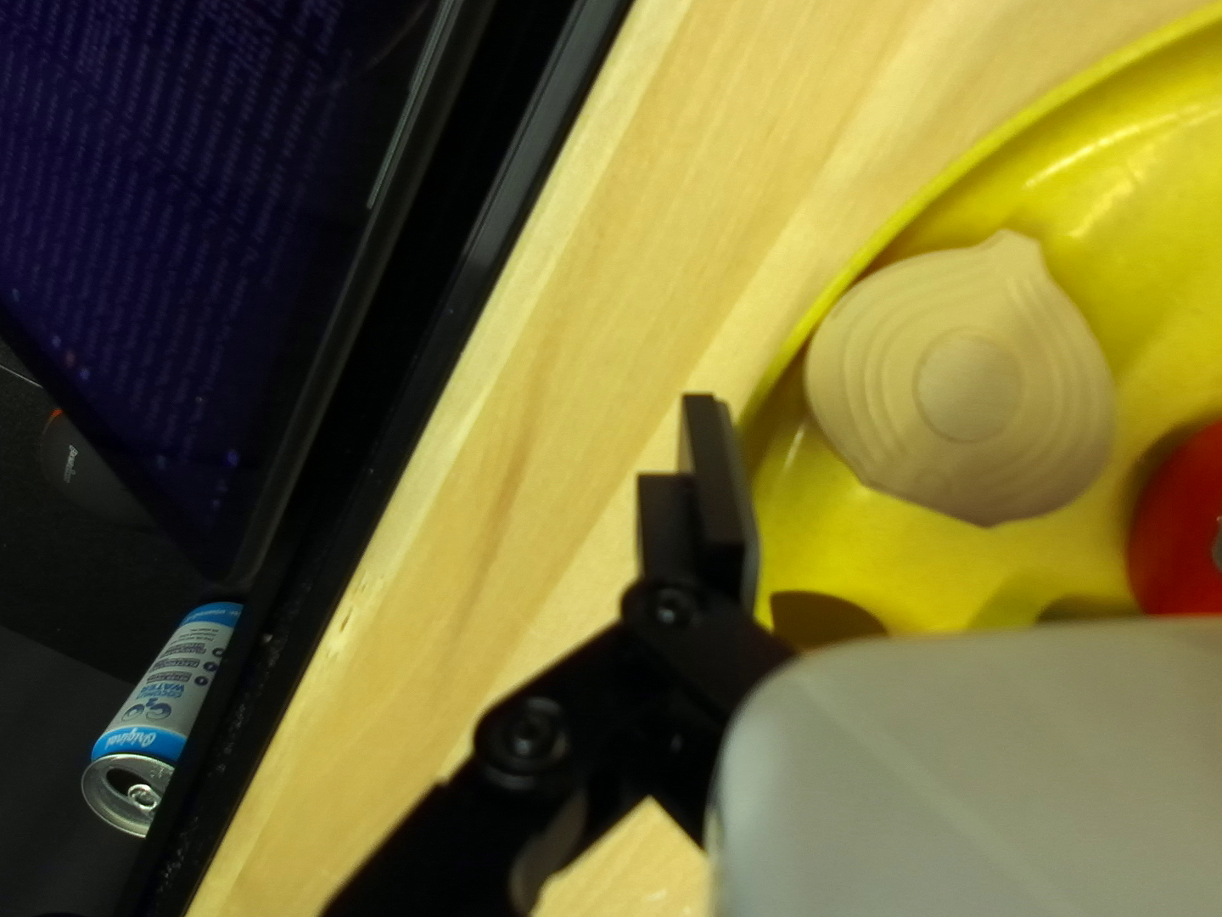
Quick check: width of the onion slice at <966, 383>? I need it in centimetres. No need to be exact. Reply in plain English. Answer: Width-wise, the onion slice at <966, 383> comes in at 5 cm.
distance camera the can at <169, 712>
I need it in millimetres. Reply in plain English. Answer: From the lens, the can at <169, 712> is about 442 mm away.
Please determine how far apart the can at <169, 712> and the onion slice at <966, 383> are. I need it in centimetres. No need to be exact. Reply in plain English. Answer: From the can at <169, 712> to the onion slice at <966, 383> it is 42 cm.
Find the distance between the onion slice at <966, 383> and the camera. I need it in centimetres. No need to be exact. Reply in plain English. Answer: The distance from the camera to the onion slice at <966, 383> is 17 cm.
